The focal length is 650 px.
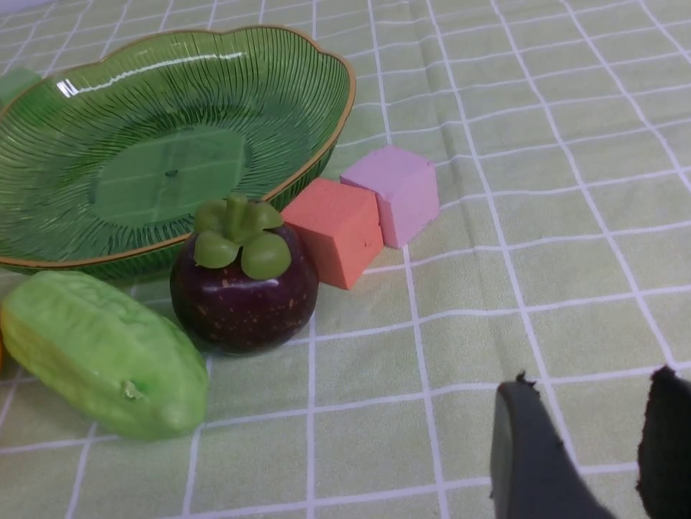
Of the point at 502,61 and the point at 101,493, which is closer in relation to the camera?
the point at 101,493

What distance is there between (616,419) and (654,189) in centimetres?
13.7

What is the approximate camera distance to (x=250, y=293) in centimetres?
26.1

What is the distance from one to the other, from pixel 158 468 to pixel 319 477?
0.067 meters

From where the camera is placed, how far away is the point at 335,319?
0.301 m

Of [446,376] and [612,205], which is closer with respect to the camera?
[446,376]

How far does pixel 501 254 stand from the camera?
311 mm

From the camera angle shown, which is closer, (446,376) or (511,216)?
(446,376)

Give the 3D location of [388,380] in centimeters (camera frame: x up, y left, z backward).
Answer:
(-5.0, -1.8, -26.9)

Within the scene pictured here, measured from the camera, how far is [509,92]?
415 mm

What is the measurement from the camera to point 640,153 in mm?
347

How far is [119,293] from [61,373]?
0.040m

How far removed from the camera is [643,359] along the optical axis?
0.256 metres

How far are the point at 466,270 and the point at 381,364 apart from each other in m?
0.065

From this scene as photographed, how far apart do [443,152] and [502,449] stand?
0.305 metres

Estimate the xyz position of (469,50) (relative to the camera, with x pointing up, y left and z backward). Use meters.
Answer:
(0.146, -0.087, -0.464)

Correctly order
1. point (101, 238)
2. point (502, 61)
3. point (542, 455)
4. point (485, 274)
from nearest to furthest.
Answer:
point (542, 455)
point (485, 274)
point (101, 238)
point (502, 61)

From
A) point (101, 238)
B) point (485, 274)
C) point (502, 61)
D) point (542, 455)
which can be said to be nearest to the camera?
point (542, 455)

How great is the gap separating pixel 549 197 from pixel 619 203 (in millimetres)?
33

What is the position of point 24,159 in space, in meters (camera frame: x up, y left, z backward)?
(0.067, 0.215, -0.438)

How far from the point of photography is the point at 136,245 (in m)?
0.366

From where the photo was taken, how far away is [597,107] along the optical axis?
38.5 centimetres

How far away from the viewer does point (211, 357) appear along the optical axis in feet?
0.973
